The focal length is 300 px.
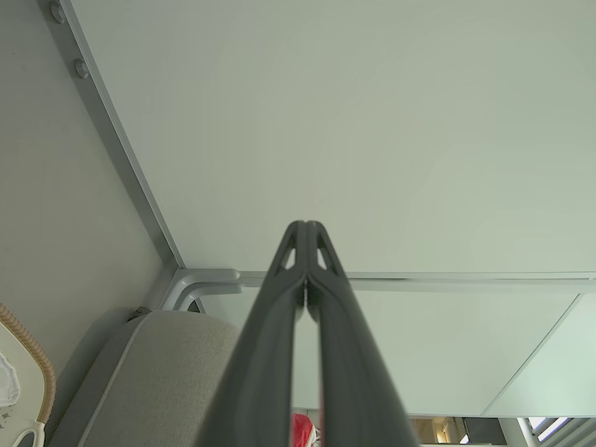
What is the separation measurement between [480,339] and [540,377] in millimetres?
385

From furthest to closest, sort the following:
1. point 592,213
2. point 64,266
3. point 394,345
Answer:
point 394,345
point 592,213
point 64,266

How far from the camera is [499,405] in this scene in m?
1.241

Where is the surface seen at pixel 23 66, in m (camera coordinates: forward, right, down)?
(0.535, -0.513, -0.294)

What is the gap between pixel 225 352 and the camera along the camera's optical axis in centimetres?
62.3

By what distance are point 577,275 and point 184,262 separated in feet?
3.747

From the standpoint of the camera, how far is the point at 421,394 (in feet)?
4.015

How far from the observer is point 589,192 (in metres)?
0.666

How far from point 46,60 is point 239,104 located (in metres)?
0.401

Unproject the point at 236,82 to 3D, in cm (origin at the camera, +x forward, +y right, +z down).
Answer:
(59.6, -12.1, -27.8)

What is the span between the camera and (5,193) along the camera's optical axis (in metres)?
0.494

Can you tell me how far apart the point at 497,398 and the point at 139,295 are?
57.29 inches

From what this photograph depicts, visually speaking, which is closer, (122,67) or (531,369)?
(122,67)

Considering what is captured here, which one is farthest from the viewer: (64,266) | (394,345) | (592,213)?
(394,345)

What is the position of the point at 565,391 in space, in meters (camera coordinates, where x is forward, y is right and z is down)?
(1.135, 1.097, 0.687)

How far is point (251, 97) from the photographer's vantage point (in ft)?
2.005

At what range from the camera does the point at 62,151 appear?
2.021ft

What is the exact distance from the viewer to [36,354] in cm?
37.1

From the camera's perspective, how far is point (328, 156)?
676 mm

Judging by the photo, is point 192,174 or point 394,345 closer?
point 192,174

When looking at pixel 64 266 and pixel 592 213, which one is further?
pixel 592 213

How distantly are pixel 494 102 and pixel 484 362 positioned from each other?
3.084 ft

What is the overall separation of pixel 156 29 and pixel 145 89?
0.114 metres
